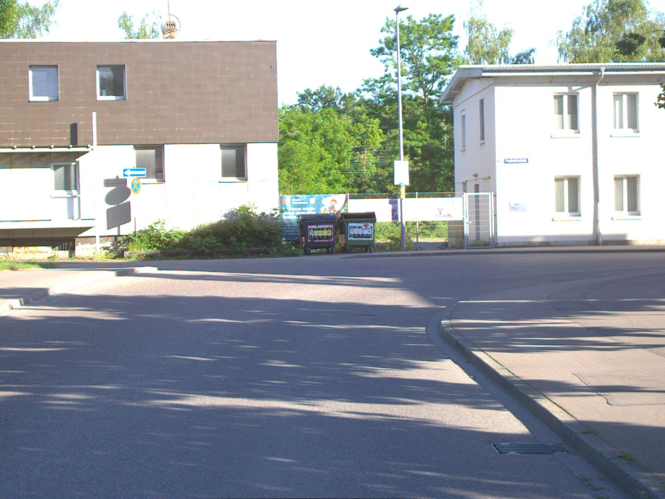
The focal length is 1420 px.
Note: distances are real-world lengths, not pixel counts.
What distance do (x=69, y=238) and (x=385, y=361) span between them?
3644 cm

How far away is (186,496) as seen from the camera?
7814mm

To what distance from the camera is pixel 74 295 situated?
26.1 meters

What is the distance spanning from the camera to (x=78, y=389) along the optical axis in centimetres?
1258

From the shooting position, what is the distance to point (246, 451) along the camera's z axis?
9.22 metres

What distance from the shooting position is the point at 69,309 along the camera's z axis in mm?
22736

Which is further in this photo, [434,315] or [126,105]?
[126,105]

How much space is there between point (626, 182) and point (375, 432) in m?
43.7

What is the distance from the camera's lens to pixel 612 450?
884 cm

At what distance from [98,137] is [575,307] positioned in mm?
31967

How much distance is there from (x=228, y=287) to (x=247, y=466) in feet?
64.6

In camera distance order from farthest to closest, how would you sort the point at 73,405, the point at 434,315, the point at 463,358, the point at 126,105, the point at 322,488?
1. the point at 126,105
2. the point at 434,315
3. the point at 463,358
4. the point at 73,405
5. the point at 322,488

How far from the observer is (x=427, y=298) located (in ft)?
82.1

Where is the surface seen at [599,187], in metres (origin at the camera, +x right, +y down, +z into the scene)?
(9.77, -2.26, 52.35)

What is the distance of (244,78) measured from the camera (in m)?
50.4

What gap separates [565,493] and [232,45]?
4340 cm

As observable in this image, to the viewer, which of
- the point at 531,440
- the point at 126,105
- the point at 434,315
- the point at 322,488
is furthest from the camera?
the point at 126,105

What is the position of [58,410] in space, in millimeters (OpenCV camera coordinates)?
(-2155, 1256, 11175)

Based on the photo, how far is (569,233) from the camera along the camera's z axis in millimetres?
52301

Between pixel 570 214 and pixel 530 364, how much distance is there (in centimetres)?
3934

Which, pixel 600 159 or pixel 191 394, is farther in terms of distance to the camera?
pixel 600 159

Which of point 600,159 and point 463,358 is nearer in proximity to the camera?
point 463,358

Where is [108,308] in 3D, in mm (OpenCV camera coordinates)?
(-3560, 935, 22585)
